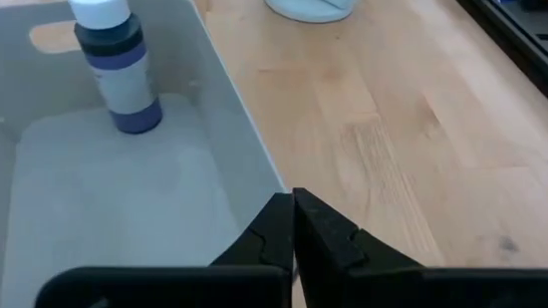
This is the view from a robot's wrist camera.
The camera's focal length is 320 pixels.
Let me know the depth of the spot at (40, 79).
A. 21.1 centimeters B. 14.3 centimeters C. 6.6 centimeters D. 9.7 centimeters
A. 21.1 centimeters
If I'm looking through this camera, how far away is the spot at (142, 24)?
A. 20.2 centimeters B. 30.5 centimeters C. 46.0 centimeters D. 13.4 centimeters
A. 20.2 centimeters
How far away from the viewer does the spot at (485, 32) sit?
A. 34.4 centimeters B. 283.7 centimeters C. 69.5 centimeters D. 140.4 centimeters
A. 34.4 centimeters
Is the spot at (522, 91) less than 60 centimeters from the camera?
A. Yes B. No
A. Yes
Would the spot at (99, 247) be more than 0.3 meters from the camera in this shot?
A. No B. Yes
A. No
